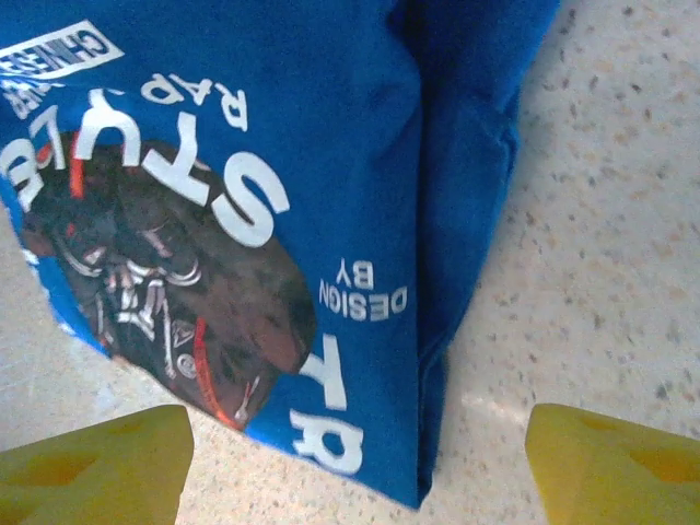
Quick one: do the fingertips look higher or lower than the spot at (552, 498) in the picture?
In the picture, the fingertips appear higher than the spot at (552, 498).
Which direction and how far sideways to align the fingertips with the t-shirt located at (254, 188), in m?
Something like 0.033 metres left.
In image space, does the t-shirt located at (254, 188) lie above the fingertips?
Yep.
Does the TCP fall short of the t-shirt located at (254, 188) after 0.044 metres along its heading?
yep
